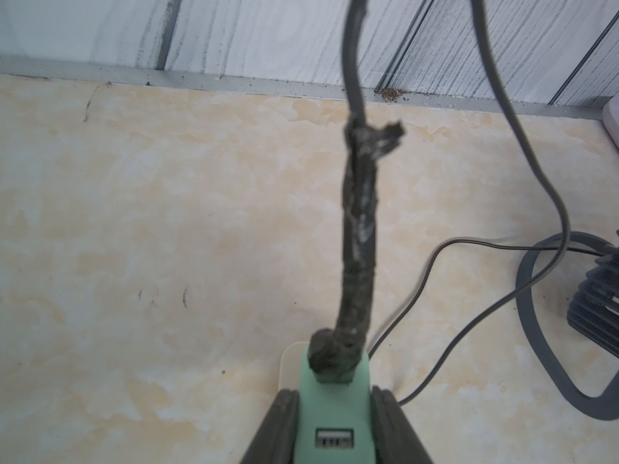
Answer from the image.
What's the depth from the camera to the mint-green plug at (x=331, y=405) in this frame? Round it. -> 7 cm.
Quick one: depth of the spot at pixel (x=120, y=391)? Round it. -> 16 cm.
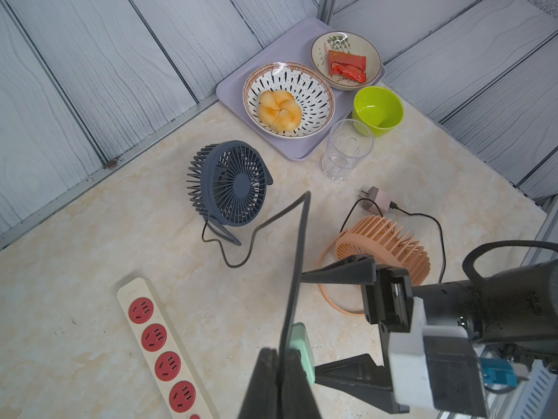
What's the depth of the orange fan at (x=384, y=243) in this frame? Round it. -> 32 cm.
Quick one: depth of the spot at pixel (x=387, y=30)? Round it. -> 62 cm.
